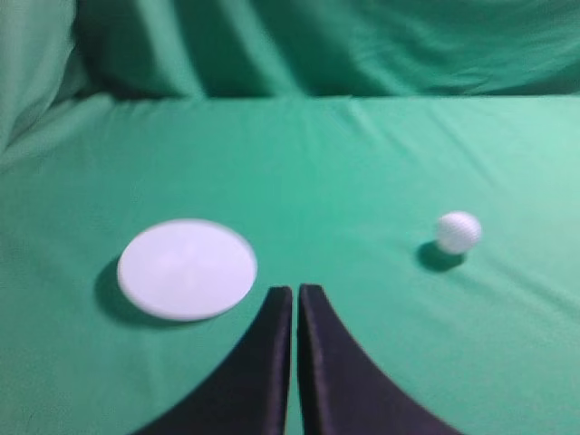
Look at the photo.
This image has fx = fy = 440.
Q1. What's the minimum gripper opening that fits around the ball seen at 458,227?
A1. approx. 34 mm

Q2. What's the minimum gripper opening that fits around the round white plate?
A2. approx. 102 mm

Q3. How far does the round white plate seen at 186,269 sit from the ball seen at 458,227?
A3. approx. 222 mm

